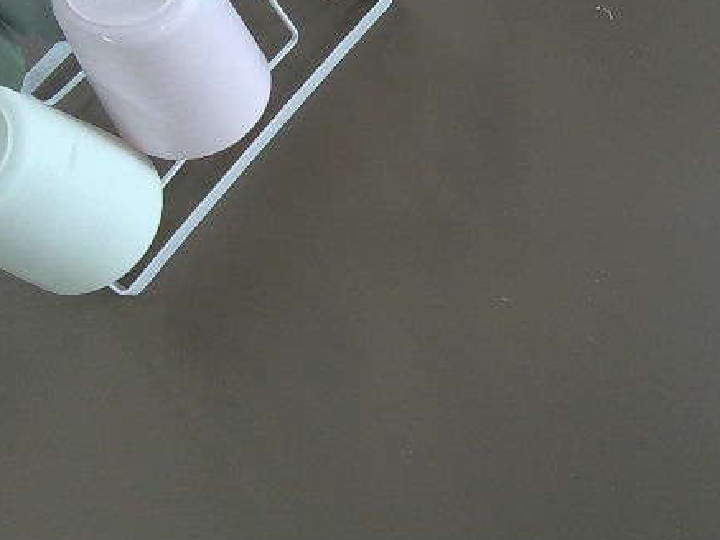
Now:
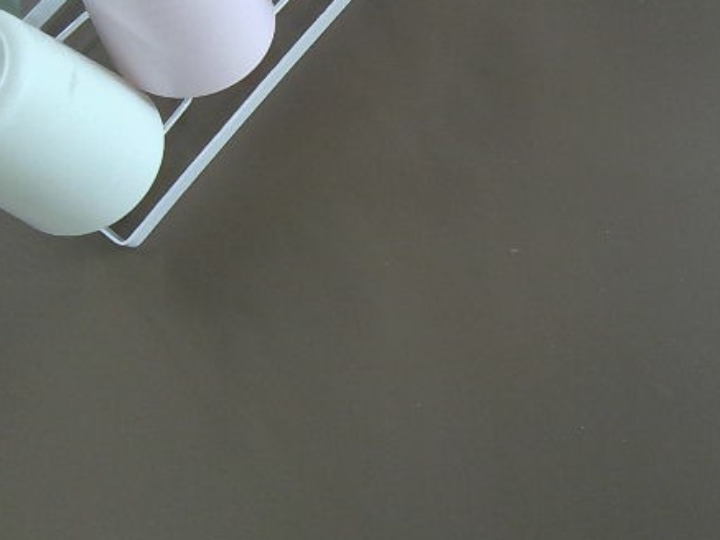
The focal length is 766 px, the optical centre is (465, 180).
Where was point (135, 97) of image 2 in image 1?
[134, 160]
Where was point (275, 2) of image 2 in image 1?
[272, 58]
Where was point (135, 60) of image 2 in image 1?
[135, 126]
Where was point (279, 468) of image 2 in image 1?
[274, 514]
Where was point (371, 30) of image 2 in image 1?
[367, 82]
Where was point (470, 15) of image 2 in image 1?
[463, 67]
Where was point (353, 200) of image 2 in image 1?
[348, 249]
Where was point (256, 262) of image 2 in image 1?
[253, 311]
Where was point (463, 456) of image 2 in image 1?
[454, 504]
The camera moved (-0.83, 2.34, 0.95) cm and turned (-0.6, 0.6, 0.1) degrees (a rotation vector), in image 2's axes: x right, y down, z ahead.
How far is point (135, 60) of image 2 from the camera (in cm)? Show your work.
Same point in image 1: (135, 126)
Lens distortion: small
Corrected for the turn = (135, 126) rotated by (0.6, -0.6, -0.1) degrees = (125, 118)
Shift in y = 118 − 60 = 58 px
Pixels from centre = 118 − 180 = -62 px
Depth = (focal length × move down − pixels from centre × move ahead) ÷ shift = (766 × 2.34 − (-62) × 0.95) ÷ 58 = (1792.44 − (-58.9)) ÷ 58 = 1851.34 ÷ 58 = 31.9 cm
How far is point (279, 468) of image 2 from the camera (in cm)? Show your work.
Same point in image 1: (274, 514)
Lens distortion: small
Corrected for the turn = (274, 514) rotated by (0.6, -0.6, -0.1) degrees = (267, 506)
Shift in y = 506 − 468 = 38 px
Pixels from centre = 506 − 180 = 326 px
Depth = (focal length × move down − pixels from centre × move ahead) ÷ shift = (766 × 2.34 − 326 × 0.95) ÷ 38 = (1792.44 − 309.7) ÷ 38 = 1482.74 ÷ 38 = 39.0 cm
